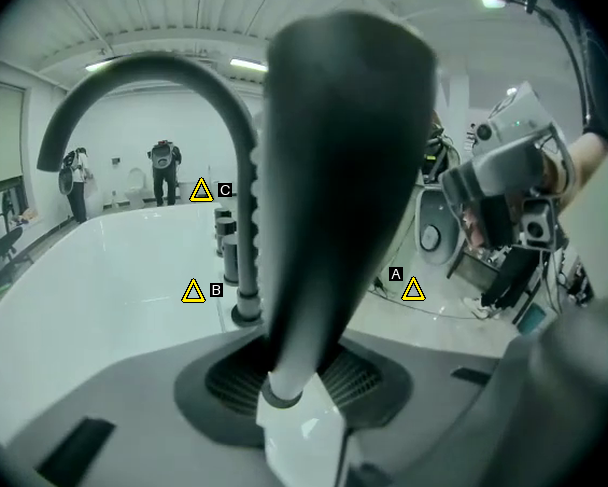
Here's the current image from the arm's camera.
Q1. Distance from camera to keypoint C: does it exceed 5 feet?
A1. yes

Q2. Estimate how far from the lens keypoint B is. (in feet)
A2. 2.3 feet

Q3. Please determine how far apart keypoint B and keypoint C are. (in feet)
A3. 10.4 feet

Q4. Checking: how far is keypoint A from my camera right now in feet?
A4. 4.3 feet

